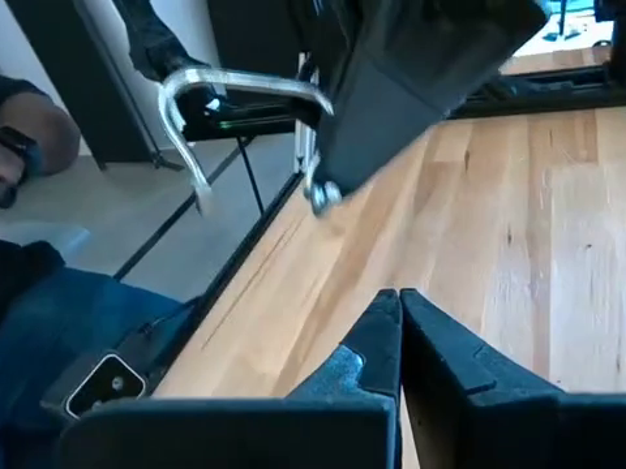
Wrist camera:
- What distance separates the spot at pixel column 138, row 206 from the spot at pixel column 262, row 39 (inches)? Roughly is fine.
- The distance of the spot at pixel column 138, row 206 from the spot at pixel column 262, row 39 is about 45 in.
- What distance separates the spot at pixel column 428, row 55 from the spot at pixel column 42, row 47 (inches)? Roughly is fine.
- The distance of the spot at pixel column 428, row 55 from the spot at pixel column 42, row 47 is about 118 in.
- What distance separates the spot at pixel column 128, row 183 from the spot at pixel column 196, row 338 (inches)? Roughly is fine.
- The distance of the spot at pixel column 128, row 183 from the spot at pixel column 196, row 338 is about 104 in.
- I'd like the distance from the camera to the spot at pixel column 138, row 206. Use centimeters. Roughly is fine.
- The camera sees the spot at pixel column 138, row 206 at a depth of 245 cm.
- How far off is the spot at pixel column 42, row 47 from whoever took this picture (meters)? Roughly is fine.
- From the viewpoint of this photo, the spot at pixel column 42, row 47 is 2.50 m away.
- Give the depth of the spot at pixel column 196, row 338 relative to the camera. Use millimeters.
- From the lens, the spot at pixel column 196, row 338 is about 363 mm away.
